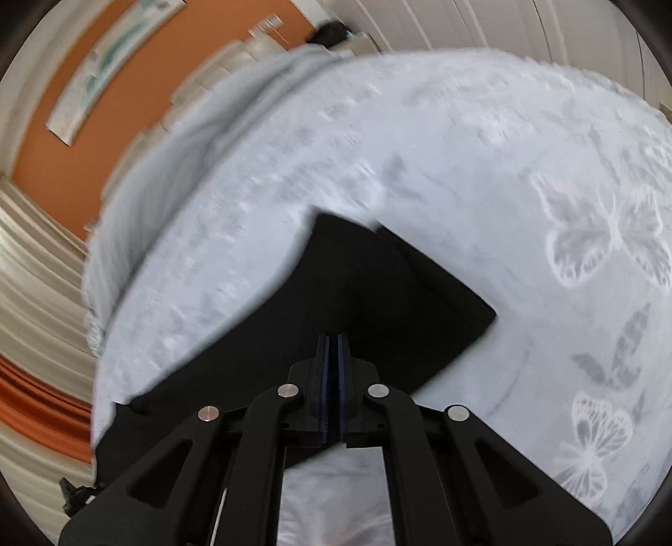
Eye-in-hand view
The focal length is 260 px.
Euclidean distance the bedspread at pixel (504, 168) to the point at (500, 148) (cm): 2.9
the bedspread at pixel (504, 168) camera depth (cm): 16.8
closer: the point at (154, 224) or the point at (516, 401): point at (516, 401)
3D distance between the point at (410, 279) and the point at (311, 413) (cm): 11.6
the point at (311, 413) depth value (cm): 7.0
the point at (169, 93) depth value (cm): 123.4
range to the point at (500, 148) (cm): 17.9
